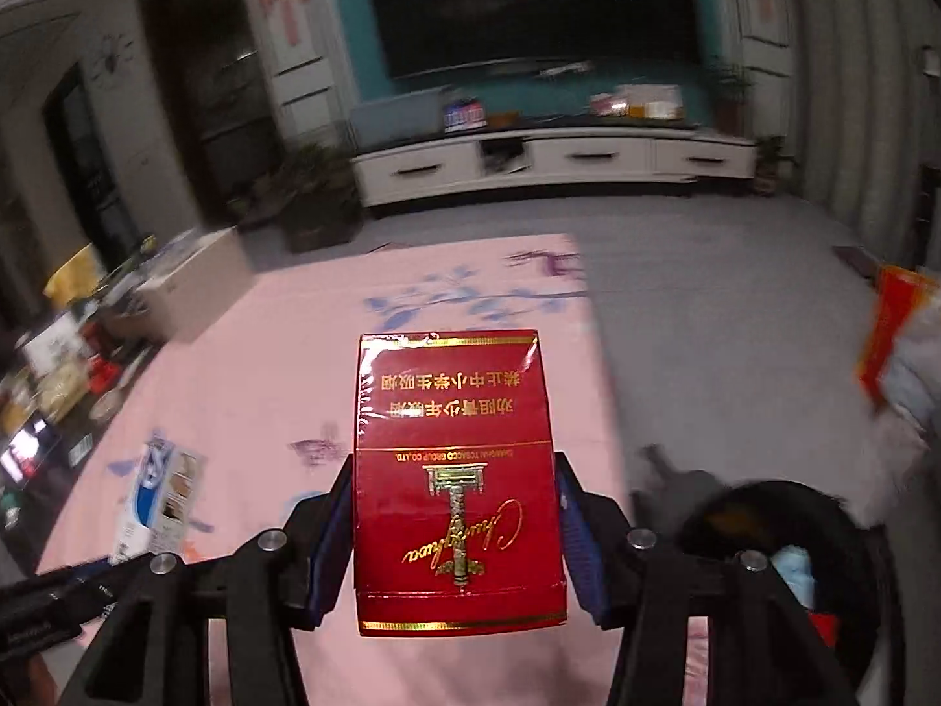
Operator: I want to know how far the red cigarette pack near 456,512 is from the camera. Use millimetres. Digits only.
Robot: 98
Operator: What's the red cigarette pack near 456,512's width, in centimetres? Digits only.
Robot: 5.3
